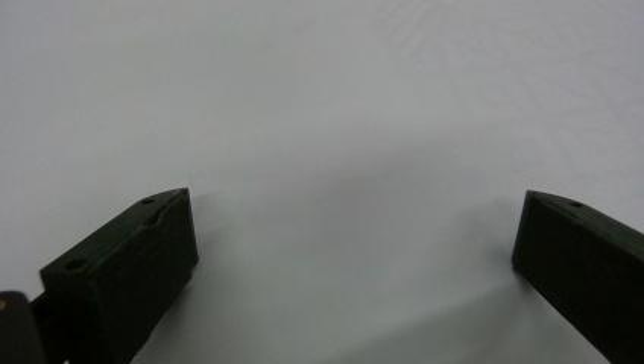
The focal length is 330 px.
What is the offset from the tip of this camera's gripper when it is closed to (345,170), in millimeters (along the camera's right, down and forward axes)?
(-1, -12, 3)

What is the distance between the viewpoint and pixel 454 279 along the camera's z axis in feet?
0.327

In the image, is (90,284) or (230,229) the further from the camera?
(230,229)

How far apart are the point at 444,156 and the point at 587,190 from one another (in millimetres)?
49

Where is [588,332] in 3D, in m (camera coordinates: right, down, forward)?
(0.051, 0.029, 0.063)

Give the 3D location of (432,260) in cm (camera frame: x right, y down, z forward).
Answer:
(3.4, 2.4, 10.2)

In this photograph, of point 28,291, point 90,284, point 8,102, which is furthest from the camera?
point 8,102

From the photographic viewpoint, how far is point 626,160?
117mm

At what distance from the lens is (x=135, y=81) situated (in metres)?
0.136

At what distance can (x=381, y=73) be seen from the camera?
0.447ft

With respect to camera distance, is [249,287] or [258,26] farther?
[258,26]

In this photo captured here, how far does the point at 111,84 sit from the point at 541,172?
0.170 metres

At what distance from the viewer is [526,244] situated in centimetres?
7.7

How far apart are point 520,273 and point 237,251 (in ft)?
0.282

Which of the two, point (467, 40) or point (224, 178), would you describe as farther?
point (467, 40)

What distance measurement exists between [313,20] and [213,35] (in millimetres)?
46

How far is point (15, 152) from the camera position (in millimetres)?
121

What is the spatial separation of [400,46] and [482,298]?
0.105m

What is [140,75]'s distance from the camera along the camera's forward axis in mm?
137

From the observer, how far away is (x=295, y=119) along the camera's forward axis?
0.126 metres

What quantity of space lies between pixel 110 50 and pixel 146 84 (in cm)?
2.9

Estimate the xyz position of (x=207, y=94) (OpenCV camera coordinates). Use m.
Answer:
(-0.046, -0.035, 0.132)

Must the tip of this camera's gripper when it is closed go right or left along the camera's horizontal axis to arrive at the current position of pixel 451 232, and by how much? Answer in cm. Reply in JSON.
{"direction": "right", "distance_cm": 3.2}

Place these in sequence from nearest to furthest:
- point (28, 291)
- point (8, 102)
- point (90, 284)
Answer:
1. point (90, 284)
2. point (28, 291)
3. point (8, 102)

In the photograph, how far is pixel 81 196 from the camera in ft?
0.371

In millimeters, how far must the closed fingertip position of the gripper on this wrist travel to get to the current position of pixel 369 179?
11

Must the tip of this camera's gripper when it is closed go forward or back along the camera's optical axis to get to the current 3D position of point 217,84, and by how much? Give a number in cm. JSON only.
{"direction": "forward", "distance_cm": 2.1}
